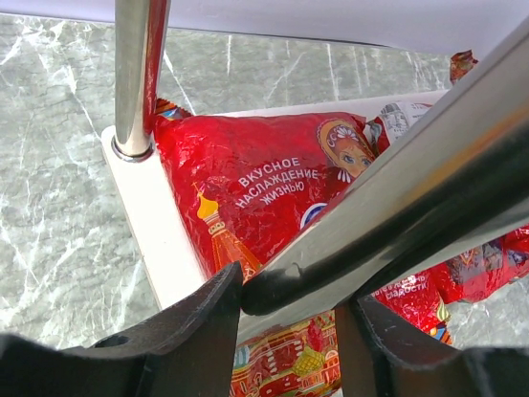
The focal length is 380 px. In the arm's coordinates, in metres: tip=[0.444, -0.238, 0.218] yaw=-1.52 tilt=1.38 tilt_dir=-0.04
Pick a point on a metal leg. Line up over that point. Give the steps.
Metal leg: at (141, 19)
Where the gripper would land: (196, 353)
Offset right in the image ≈ -0.080 m
Offset up in the image ≈ 0.120 m
Image right, in the arm's axes = (cos(yaw), sin(yaw)) = (cos(-1.52), sin(-1.52)) = (0.051, -0.999)
Image up, in the arm's axes = (-sin(yaw), cos(yaw)) = (0.999, 0.051)
Move = offset right × image right + offset up × image up = -0.080 × (0.051, -0.999) + 0.120 × (0.999, 0.051) = (0.116, 0.086) m
Goal = tip + move = (0.444, -0.238) + (0.116, 0.086) = (0.560, -0.152) m
Length of the move = √(0.116² + 0.086²) = 0.144 m
Lined up already (within 0.02 m)? 0.144 ≥ 0.02, so no
